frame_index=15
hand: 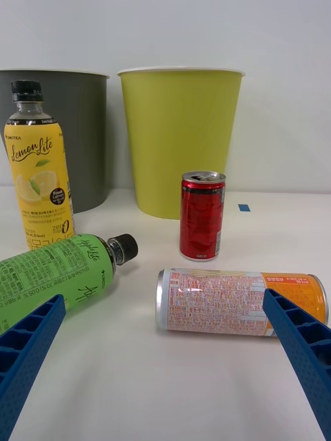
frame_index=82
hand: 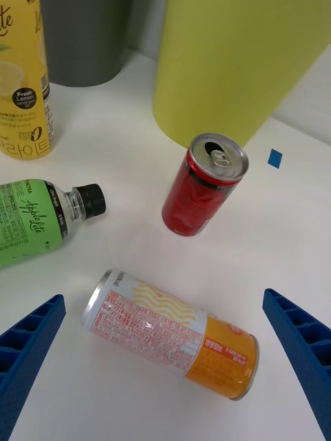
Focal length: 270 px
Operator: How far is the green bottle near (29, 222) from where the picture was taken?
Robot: 0.204 meters
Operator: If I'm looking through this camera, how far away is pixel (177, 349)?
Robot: 0.193 meters
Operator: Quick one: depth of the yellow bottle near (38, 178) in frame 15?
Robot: 0.308 meters
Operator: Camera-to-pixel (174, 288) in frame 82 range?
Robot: 0.267 meters
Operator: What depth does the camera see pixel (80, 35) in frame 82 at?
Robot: 0.318 meters
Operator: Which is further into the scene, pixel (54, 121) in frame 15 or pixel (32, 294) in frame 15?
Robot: Pixel (54, 121) in frame 15
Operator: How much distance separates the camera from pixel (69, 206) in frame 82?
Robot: 0.234 meters
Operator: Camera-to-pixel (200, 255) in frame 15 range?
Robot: 0.336 meters
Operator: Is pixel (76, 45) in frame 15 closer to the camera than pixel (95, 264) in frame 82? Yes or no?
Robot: No
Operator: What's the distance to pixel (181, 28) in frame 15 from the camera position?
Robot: 0.488 meters
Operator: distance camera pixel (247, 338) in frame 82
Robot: 0.210 meters
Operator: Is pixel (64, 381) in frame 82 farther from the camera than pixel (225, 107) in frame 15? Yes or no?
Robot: No
